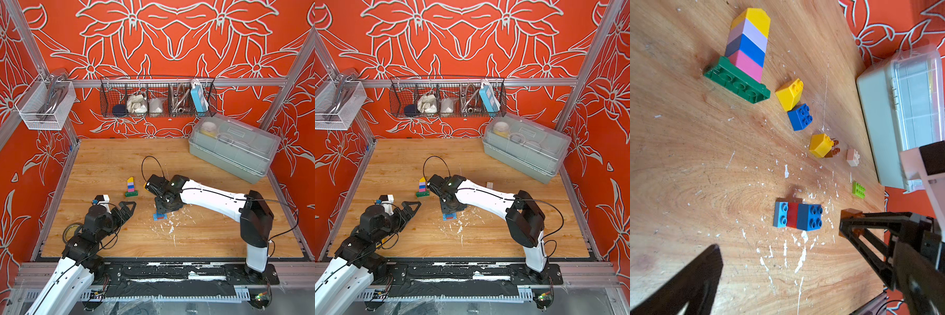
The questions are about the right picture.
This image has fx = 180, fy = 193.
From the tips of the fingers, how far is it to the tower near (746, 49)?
19.5 centimetres
